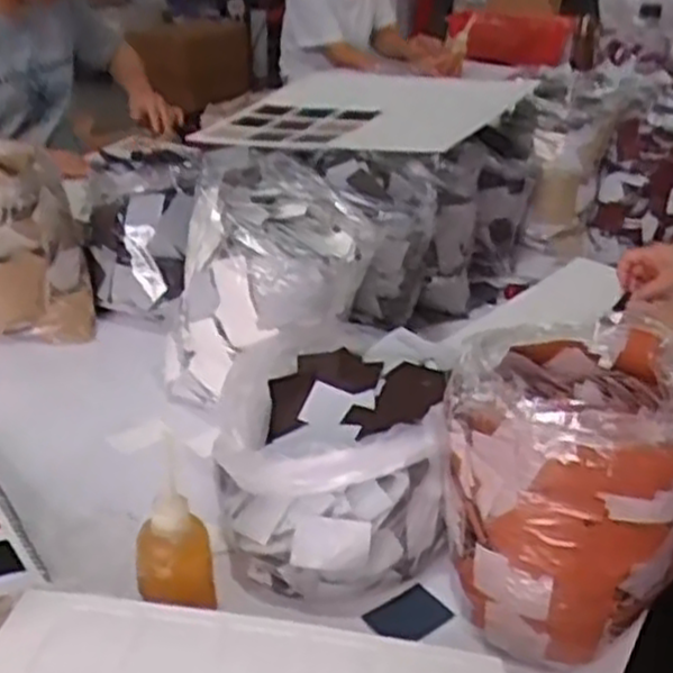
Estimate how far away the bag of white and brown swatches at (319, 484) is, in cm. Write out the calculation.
Opposite edges: (332, 320), (330, 599)
Actual span ≈ 26.8 cm
Apparent span = sqrt((332 - 330)^2 + (599 - 320)^2) = 279 px
Focal length ≈ 860 px
Depth = focal length * actual span / apparent span = 860 * 26.8 / 279 = 82.6 cm
